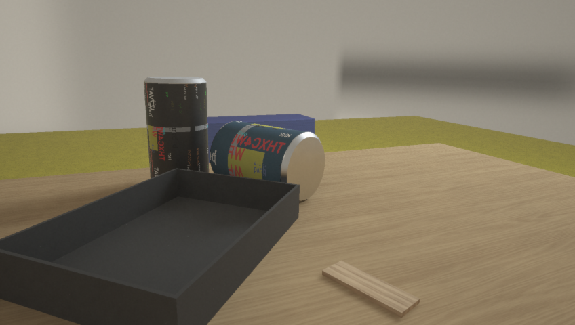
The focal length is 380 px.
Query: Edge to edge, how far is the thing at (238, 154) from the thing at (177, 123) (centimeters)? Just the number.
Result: 0.7
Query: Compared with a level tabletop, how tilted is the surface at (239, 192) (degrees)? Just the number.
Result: 90
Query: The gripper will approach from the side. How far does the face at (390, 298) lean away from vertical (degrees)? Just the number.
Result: 90
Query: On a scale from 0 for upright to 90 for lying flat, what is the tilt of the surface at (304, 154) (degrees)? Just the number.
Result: 0
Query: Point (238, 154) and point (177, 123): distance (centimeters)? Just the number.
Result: 7.2
